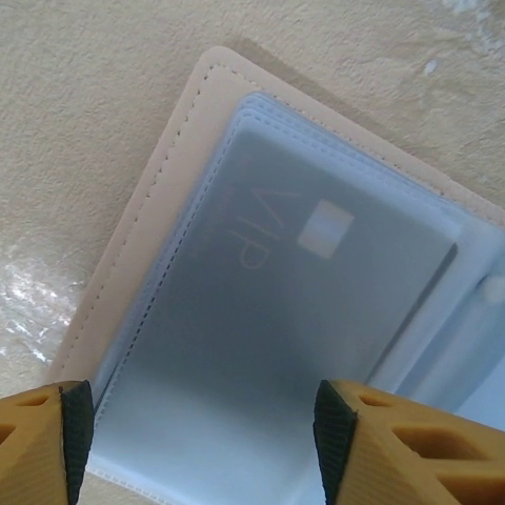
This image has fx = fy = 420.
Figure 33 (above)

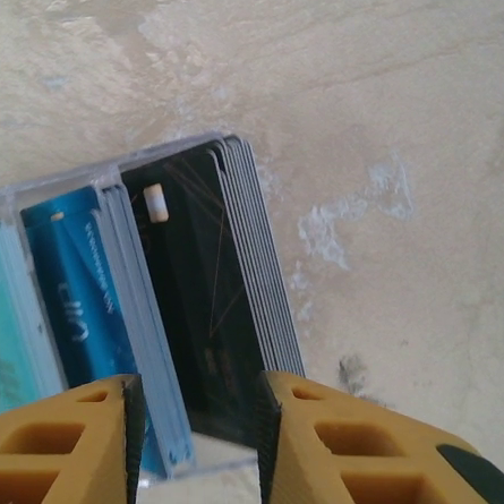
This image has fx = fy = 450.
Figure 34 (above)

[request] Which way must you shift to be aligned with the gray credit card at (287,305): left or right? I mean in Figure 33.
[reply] right
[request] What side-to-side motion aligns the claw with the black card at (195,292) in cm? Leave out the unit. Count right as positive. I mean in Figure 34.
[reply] -0.2
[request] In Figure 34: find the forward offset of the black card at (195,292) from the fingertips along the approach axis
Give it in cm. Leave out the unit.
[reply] 4.4
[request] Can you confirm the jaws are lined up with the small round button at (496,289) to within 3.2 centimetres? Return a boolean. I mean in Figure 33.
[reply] False
